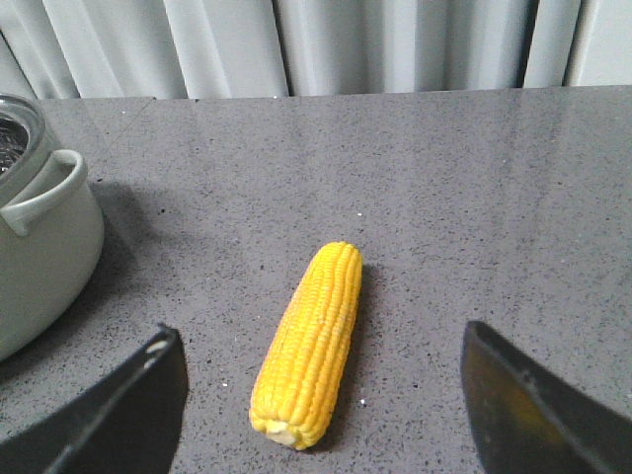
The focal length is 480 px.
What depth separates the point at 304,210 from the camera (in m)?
0.48

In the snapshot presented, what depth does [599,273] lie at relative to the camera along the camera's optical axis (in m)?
0.38

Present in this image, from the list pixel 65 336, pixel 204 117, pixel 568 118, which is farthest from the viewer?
pixel 204 117

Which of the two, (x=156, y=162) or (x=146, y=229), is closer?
(x=146, y=229)

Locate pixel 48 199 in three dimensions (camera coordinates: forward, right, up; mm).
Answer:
(327, -182, 18)

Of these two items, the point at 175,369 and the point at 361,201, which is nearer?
the point at 175,369

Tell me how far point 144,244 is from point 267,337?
0.579 feet

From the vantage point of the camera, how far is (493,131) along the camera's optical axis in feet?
1.78

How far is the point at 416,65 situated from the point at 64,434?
2.035ft

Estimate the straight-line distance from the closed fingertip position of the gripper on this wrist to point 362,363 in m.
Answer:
0.23

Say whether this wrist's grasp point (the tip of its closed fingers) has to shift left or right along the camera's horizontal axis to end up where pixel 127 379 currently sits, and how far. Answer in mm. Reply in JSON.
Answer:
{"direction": "left", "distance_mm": 36}

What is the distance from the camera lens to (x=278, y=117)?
0.63 m

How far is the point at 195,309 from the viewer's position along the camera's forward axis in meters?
0.40

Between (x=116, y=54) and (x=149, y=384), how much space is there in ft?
2.28

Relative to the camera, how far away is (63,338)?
1.281 ft

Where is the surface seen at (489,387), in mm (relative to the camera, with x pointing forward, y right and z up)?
(97, 34, -32)

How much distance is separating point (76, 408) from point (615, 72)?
0.67 metres

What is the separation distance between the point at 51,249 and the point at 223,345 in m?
0.15

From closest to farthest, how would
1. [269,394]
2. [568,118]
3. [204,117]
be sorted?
[269,394] < [568,118] < [204,117]

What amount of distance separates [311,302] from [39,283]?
20.3 cm

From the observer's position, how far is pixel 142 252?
0.46 metres

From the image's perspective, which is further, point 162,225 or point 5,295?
point 162,225

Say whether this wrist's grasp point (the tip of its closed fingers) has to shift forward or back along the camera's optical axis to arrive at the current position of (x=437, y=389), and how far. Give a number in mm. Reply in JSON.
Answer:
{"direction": "forward", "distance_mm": 203}

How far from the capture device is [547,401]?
3.09 inches

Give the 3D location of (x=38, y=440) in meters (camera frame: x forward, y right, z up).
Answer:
(0.073, -0.042, -0.032)

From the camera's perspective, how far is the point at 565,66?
0.60 m

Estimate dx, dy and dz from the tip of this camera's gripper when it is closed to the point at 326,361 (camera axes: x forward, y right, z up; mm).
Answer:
(182, 3, -52)
